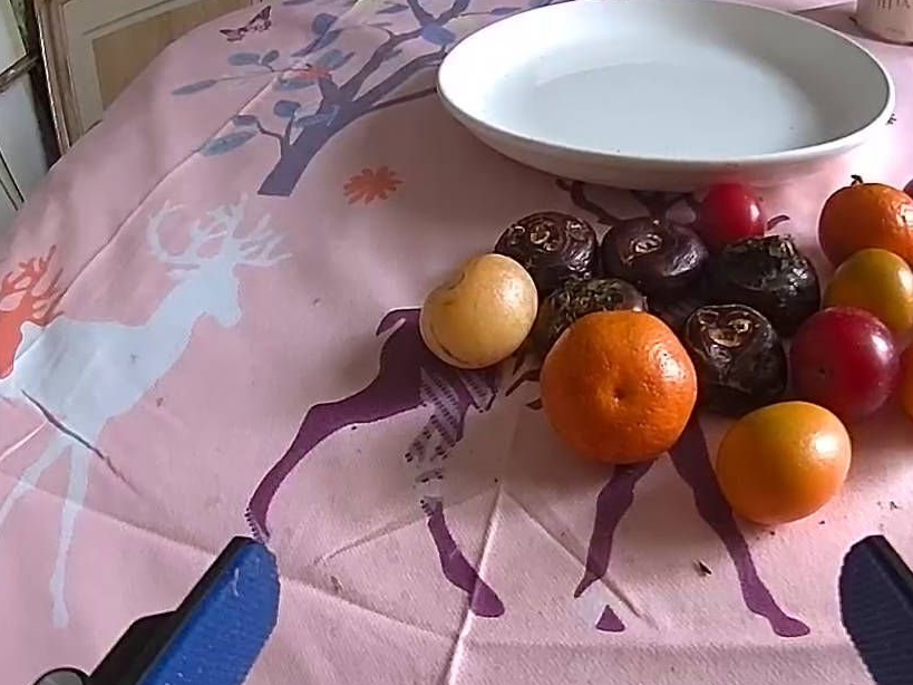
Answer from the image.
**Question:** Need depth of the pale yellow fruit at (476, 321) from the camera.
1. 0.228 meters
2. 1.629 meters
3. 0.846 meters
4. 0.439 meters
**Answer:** 1.

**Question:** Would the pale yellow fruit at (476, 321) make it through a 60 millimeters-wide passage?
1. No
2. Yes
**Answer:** 2.

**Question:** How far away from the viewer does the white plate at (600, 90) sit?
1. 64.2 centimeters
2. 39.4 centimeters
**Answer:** 2.

